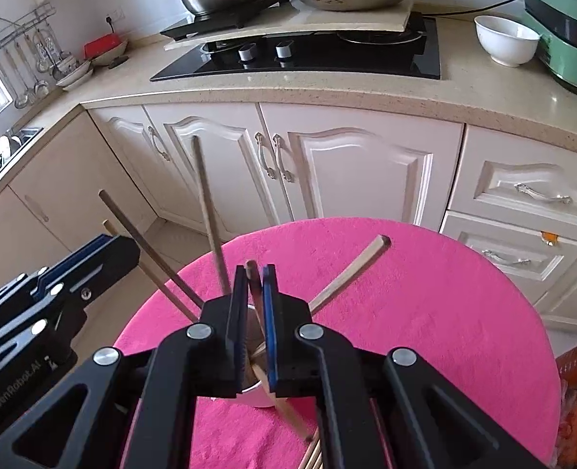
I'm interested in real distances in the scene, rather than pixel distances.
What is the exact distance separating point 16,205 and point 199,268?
88.2 cm

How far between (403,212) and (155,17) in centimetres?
136.8

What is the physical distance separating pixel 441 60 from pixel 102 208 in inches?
50.40

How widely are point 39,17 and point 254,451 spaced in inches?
73.62

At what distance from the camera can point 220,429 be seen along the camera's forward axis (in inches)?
10.27

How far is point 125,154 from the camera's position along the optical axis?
101.6 centimetres

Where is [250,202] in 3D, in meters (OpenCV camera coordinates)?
(-0.113, -0.097, 0.889)

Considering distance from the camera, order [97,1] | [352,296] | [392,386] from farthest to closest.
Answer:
1. [97,1]
2. [352,296]
3. [392,386]

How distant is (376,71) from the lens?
1.520 feet

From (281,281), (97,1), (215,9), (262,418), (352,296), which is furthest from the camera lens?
(97,1)

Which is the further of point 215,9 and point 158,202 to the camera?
point 158,202

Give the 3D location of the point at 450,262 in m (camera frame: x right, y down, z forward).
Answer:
(0.197, 0.039, 0.325)

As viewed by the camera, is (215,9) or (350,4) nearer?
(350,4)

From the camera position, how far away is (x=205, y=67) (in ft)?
2.150

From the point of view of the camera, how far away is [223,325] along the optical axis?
0.084 meters

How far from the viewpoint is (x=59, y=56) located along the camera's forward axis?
3.339 ft

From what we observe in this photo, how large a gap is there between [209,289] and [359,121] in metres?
0.373

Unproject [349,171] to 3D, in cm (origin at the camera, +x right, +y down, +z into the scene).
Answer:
(12.9, -12.9, 61.2)

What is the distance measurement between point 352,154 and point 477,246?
1.225 ft

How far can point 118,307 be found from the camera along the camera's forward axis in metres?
1.177

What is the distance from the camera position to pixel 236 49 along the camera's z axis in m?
0.684

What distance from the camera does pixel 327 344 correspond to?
0.251ft
